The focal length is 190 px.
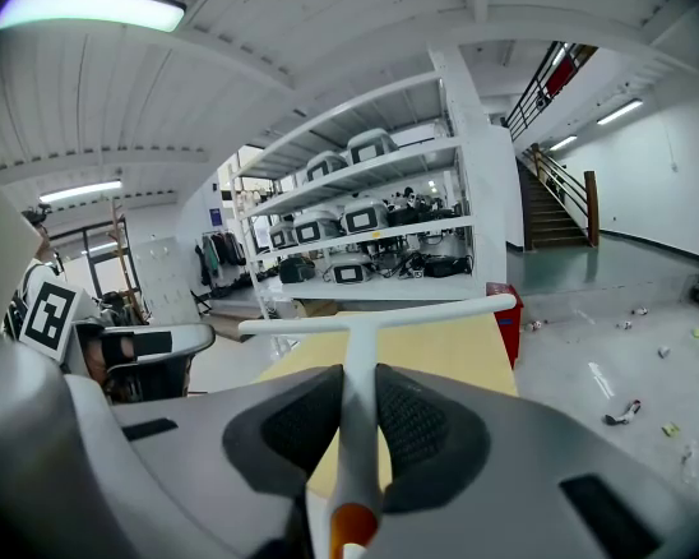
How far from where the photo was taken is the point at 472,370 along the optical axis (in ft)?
1.116

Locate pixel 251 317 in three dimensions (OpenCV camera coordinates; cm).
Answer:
(-143.0, 55.5, 266.9)

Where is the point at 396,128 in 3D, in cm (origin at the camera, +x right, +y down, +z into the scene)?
(37.2, -125.4, 131.7)

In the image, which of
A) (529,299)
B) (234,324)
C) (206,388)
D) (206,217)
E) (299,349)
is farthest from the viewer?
(206,217)

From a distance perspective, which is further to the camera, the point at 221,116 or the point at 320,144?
the point at 221,116

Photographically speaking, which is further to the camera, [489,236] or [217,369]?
[217,369]

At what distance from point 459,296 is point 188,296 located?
4.674 m

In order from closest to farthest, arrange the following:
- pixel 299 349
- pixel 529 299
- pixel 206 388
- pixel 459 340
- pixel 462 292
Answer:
1. pixel 459 340
2. pixel 299 349
3. pixel 462 292
4. pixel 529 299
5. pixel 206 388

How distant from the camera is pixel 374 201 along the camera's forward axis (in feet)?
4.139

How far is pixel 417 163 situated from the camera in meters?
1.156

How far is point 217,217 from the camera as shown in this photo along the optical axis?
4.294 metres

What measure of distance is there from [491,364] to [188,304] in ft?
15.685

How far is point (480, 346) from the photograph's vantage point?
1.316ft

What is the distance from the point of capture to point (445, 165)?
123.2cm

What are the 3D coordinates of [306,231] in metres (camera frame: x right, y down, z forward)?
(-0.342, -0.377, 1.492)

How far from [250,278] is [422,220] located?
4.725m

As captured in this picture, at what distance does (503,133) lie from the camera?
213.0 cm

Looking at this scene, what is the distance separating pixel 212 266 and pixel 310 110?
15.850 ft

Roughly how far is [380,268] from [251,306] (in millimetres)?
2478

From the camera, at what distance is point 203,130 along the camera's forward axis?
6.053 feet

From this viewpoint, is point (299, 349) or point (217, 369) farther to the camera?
point (217, 369)

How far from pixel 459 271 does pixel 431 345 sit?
1.006m

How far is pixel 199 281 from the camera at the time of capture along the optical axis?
3858 millimetres
